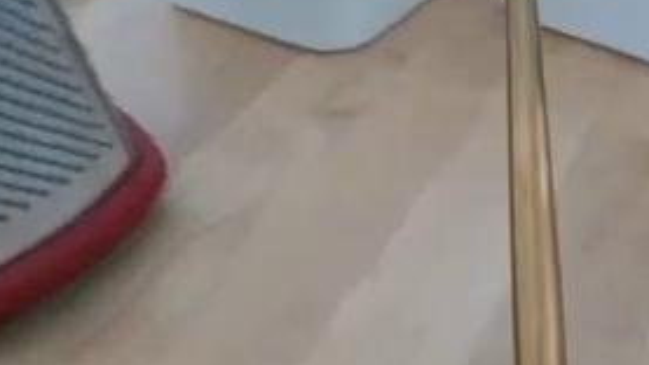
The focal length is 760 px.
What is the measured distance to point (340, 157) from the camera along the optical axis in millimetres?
307

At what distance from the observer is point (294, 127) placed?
32.6cm

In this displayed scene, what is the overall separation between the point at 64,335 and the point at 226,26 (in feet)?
0.652

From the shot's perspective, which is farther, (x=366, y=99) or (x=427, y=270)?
(x=366, y=99)

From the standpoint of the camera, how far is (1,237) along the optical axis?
0.243 meters

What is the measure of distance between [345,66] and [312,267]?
131 millimetres

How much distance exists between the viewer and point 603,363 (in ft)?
0.696

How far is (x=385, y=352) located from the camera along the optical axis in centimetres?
22.6

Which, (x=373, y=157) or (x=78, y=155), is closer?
(x=78, y=155)

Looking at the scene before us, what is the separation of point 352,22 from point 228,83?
0.203ft

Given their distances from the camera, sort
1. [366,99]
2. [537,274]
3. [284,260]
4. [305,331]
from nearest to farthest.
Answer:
[537,274] → [305,331] → [284,260] → [366,99]

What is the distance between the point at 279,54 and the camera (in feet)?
1.228

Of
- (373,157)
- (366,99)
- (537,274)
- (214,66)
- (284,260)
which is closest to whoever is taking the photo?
(537,274)

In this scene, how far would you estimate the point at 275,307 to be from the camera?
0.809ft

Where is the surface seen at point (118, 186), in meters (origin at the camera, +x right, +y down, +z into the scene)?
(-0.066, 0.002, 0.270)

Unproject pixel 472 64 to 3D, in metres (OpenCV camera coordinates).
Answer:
(0.069, -0.055, 0.355)

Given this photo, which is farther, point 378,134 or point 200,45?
point 200,45

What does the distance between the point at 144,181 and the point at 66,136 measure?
31 mm

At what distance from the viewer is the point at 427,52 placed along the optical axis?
0.366 m

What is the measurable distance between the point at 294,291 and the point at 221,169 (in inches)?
2.97

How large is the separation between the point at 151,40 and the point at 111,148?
0.142 m

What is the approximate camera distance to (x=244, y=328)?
0.791 ft

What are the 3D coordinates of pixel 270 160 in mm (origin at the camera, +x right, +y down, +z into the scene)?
(-20, -8, 310)
